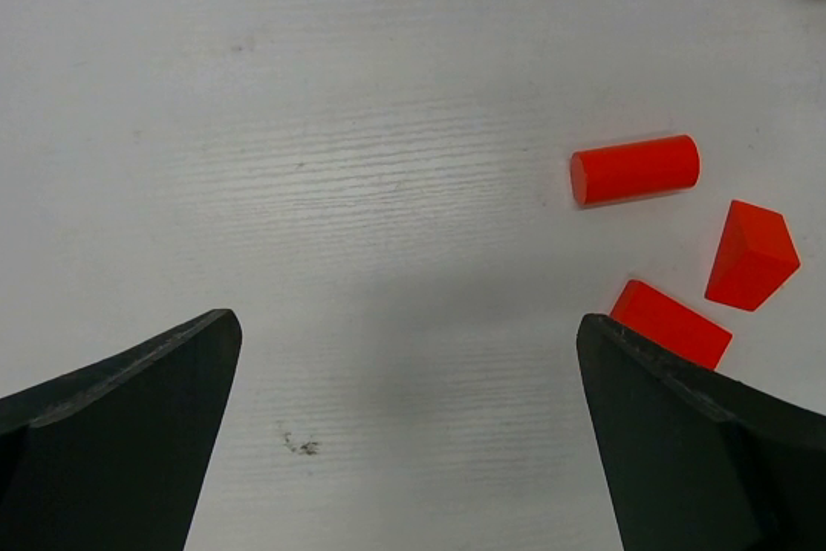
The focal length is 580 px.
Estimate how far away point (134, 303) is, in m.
0.26
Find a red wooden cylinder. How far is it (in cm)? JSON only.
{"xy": [635, 170], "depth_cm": 24.6}
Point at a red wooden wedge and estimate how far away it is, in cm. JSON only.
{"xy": [750, 254], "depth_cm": 24.6}
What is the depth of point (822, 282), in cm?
27.0
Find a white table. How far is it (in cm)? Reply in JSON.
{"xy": [259, 116], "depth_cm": 26.3}
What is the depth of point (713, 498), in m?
0.08
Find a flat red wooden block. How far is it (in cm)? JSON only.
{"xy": [670, 323], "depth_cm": 25.8}
